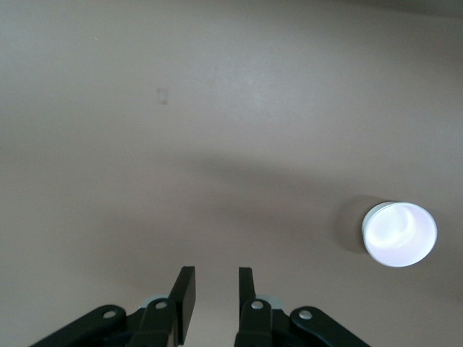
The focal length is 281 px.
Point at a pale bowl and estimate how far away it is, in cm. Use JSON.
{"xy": [398, 234], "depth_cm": 53.5}
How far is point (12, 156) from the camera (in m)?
0.585
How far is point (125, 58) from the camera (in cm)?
52.3
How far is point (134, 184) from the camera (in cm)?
57.1
